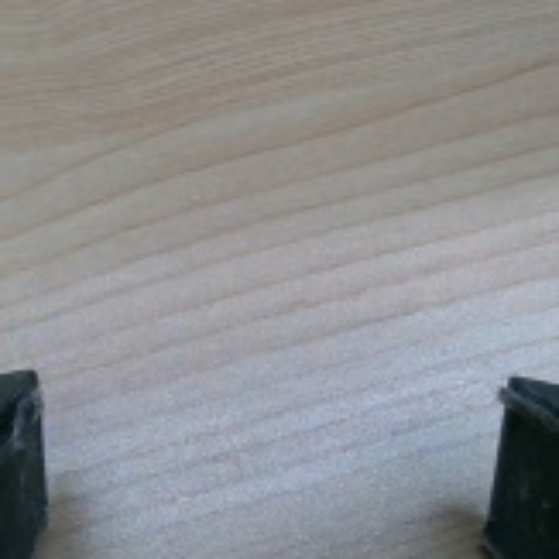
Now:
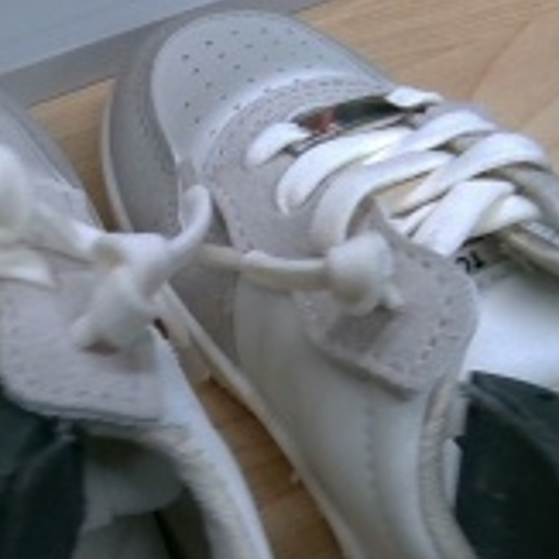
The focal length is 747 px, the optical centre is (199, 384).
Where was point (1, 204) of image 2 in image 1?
out of view
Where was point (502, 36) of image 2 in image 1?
out of view
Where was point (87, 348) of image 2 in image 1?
out of view
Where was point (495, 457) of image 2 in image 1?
on the gripper
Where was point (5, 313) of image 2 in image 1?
out of view
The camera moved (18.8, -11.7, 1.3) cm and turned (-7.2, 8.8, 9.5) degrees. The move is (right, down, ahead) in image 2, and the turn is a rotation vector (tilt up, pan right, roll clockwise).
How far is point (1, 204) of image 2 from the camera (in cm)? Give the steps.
In image 1: out of view, so can't triangulate
Depth ≈ 8.4 cm
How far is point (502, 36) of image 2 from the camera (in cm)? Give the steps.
In image 1: out of view, so can't triangulate
Depth ≈ 20.9 cm
